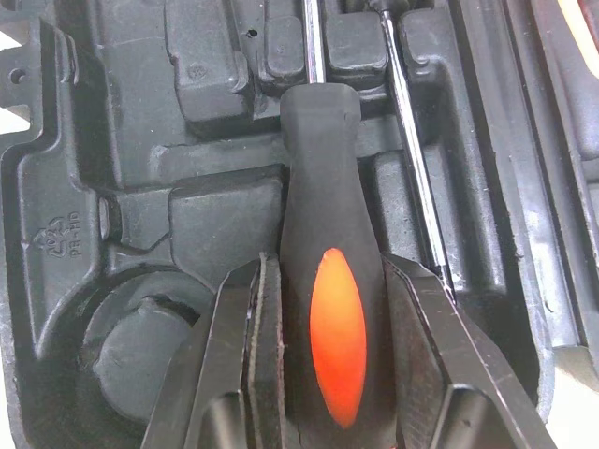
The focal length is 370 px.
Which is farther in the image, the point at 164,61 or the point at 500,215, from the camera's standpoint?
the point at 164,61

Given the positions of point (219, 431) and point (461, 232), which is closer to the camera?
point (219, 431)

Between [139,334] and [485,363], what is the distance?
0.086 meters

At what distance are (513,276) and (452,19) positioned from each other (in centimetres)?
7.6

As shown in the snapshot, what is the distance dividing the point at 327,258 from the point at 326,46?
0.067m

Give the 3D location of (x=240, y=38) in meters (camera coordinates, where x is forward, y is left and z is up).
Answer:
(0.116, 0.019, 0.060)

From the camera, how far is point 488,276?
96mm

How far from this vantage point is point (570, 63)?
0.100 meters

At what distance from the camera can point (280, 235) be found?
0.339ft

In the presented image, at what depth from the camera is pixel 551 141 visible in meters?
0.097

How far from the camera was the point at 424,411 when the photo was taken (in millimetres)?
64

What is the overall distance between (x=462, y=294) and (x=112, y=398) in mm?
101

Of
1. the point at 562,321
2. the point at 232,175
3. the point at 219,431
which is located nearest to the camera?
the point at 219,431

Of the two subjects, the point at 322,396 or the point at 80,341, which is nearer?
the point at 322,396

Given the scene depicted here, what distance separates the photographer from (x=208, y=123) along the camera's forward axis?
0.114 metres

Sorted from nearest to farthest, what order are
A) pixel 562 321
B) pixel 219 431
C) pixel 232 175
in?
pixel 219 431
pixel 562 321
pixel 232 175

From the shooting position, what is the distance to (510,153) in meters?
0.096

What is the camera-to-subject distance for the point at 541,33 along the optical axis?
10.0cm

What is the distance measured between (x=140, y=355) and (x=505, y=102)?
122mm

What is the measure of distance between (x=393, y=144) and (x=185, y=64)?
69mm

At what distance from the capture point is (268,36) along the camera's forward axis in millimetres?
111

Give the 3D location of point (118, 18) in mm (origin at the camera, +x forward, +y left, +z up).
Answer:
(133, 66, 76)

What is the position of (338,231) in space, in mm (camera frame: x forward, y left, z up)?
(85, -9, -1)
